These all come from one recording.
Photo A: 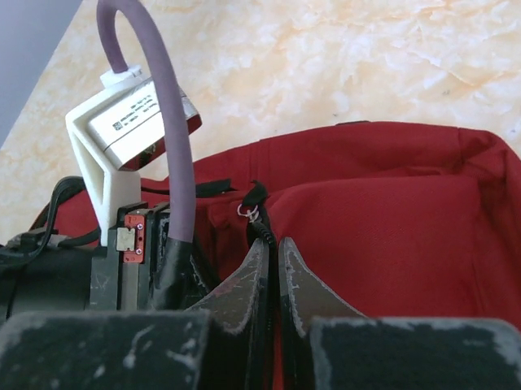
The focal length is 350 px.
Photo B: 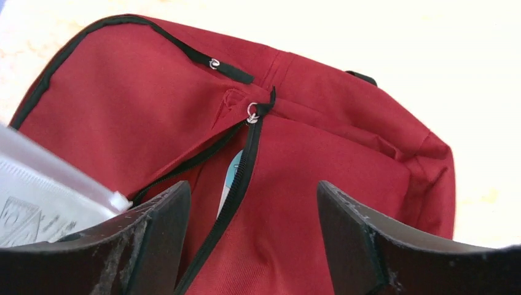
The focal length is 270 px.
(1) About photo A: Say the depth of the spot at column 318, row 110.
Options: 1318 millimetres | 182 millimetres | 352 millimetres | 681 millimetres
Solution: 352 millimetres
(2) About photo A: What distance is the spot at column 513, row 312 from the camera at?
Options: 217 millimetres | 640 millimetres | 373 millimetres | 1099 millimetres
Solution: 217 millimetres
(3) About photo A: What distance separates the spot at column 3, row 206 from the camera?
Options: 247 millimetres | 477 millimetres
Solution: 477 millimetres
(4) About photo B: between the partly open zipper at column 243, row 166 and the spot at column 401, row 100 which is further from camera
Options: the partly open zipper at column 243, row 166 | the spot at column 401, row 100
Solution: the spot at column 401, row 100
